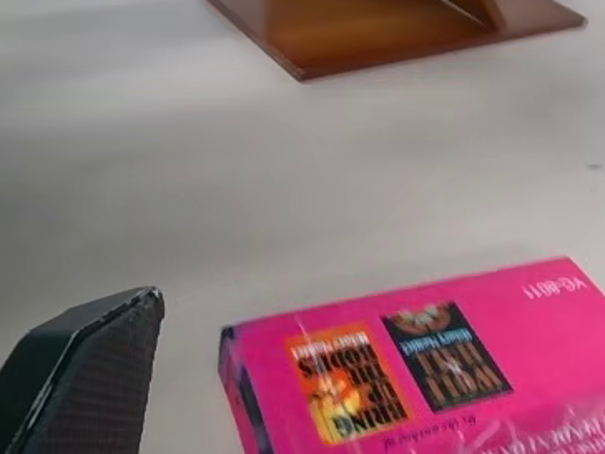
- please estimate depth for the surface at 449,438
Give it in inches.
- 7.2 inches.
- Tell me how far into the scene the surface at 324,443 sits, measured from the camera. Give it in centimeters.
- 18.0 centimeters.
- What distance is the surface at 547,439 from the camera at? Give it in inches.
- 7.2 inches.
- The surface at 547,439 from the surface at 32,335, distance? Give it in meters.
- 0.155 meters.
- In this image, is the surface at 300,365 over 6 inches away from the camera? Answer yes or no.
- Yes.
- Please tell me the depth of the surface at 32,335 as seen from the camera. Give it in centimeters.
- 7.8 centimeters.
